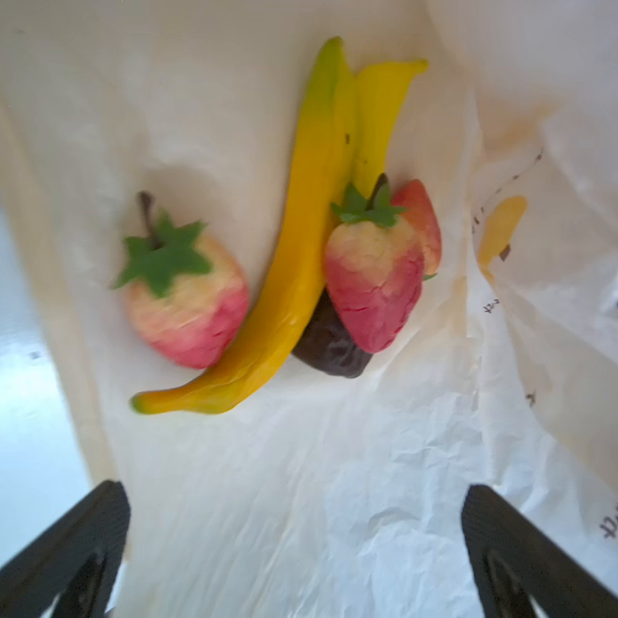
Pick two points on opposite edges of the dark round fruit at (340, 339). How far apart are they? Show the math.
Actual size ≈ 4.5 cm
Opposite edges: (309, 323), (372, 356)
Size in pixels = √((372 − 309)² + (356 − 323)²) = 71 px
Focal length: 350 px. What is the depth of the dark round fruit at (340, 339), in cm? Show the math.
Distance = focal length × actual size / size in pixels = 350 × 4.5 / 71 = 22.2 cm
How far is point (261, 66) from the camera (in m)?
0.160
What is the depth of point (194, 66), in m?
0.142
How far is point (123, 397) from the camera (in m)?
0.180
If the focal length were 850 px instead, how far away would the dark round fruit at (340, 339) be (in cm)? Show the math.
Distance = focal length × actual size / size in pixels = 850 × 4.5 / 71 = 53.9 cm
